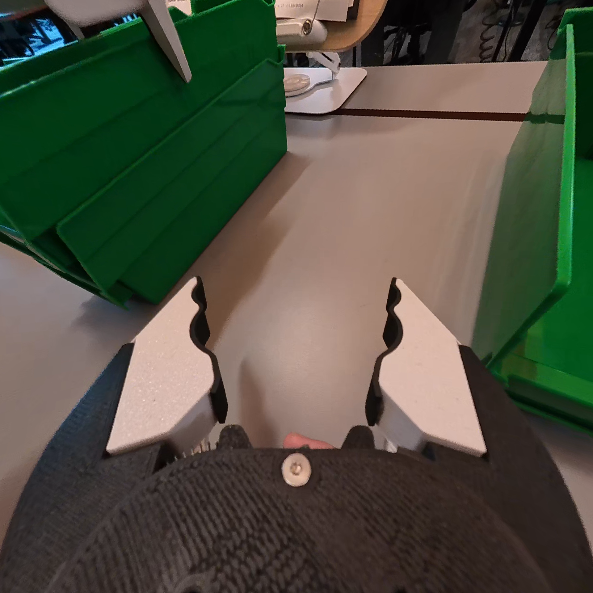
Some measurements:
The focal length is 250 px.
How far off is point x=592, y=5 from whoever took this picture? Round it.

About 1.04 metres.

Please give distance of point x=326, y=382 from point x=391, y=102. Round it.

About 0.42 metres.

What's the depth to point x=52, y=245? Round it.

About 0.14 metres.

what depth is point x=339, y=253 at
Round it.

About 0.23 metres.

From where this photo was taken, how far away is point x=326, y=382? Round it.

About 0.17 metres.

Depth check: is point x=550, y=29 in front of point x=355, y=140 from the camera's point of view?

No.

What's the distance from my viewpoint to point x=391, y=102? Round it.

About 0.37 metres.

